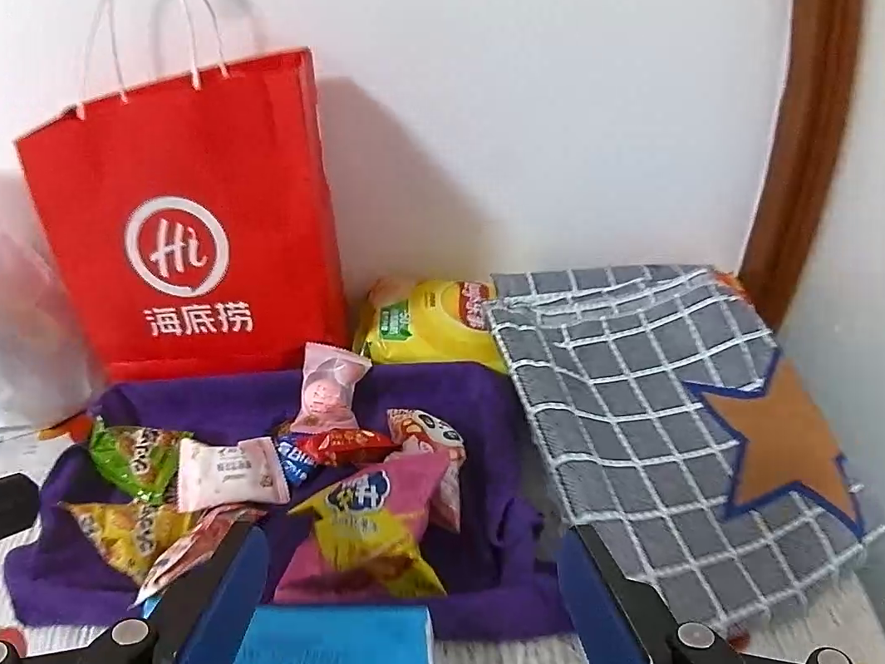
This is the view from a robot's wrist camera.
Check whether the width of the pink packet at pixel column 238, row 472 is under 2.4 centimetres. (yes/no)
No.
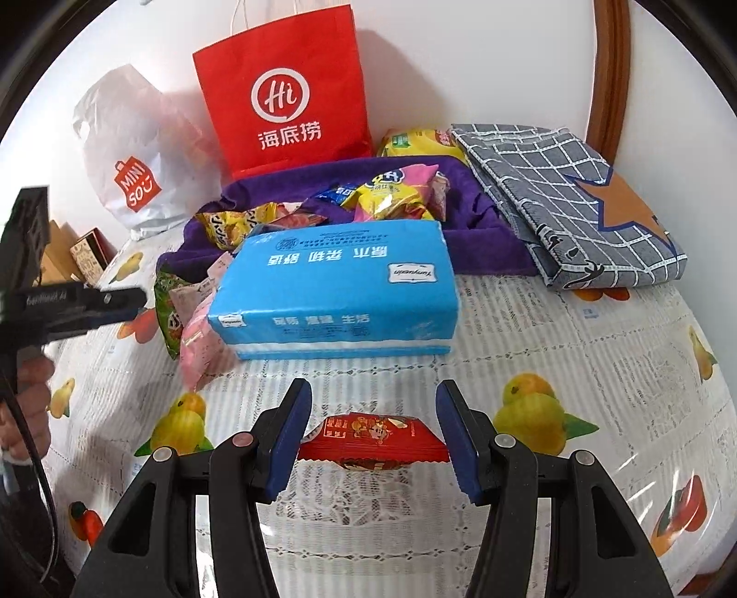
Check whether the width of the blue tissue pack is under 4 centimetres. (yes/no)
No.
